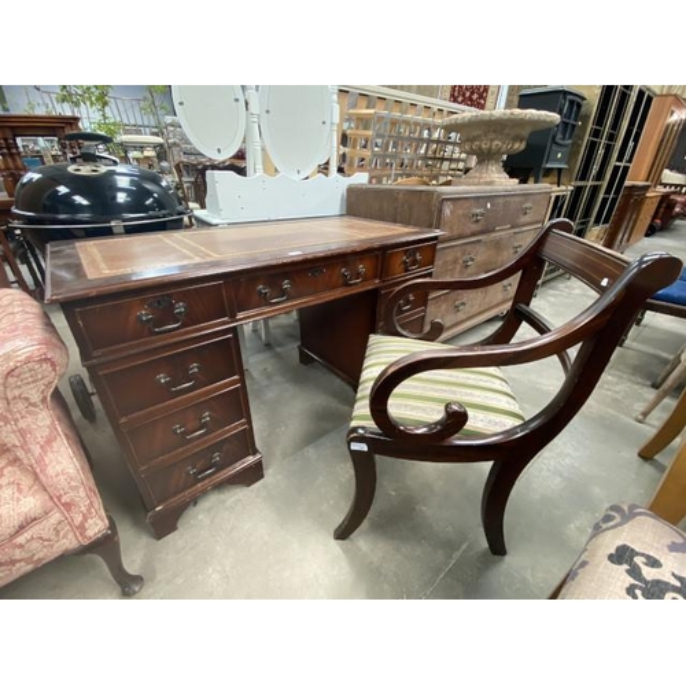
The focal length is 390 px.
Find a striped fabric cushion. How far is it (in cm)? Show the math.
Position in the image: (436, 390)
Edge pixels: (362, 373), (520, 410)
Size in pixels = √((520 − 362)² + (410 − 373)²) = 162 px
Physical size ≈ 41.9 cm
Depth = focal length × physical size / size in pixels = 390 × 41.9 / 162 = 100.9 cm
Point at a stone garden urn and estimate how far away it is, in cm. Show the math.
Position in the image: (494, 140)
Edge pixels: (453, 180), (554, 113)
Size in pixels = √((554 − 453)² + (180 − 113)²) = 121 px
Physical size ≈ 54.3 cm
Depth = focal length × physical size / size in pixels = 390 × 54.3 / 121 = 175.0 cm
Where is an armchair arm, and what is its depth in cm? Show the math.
Position in the image: (471, 361)
Edge pixels: (372, 416), (608, 314)
Size in pixels = √((608 − 372)² + (416 − 314)²) = 257 px
Physical size ≈ 51.8 cm
Depth = focal length × physical size / size in pixels = 390 × 51.8 / 257 = 78.6 cm
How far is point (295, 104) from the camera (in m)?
1.543
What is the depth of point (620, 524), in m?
0.692
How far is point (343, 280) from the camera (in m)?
1.183
